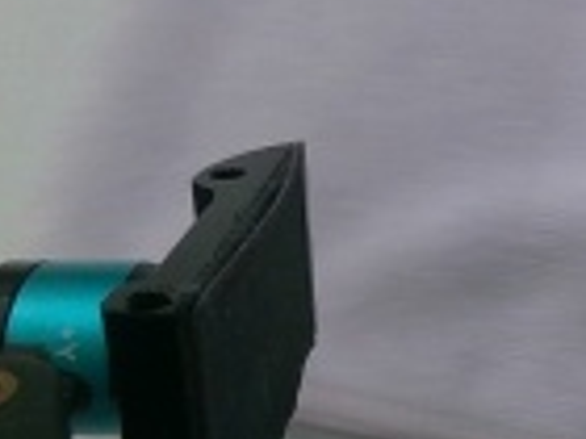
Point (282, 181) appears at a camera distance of 9.9 centimetres.
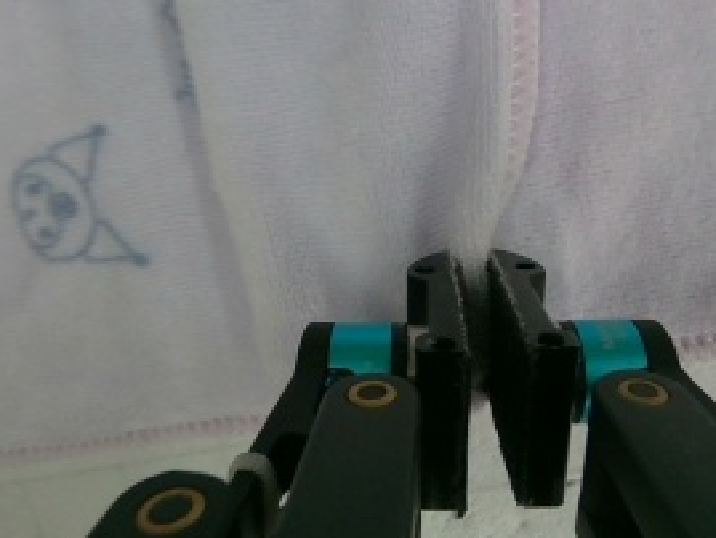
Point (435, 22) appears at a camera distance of 11.3 centimetres.
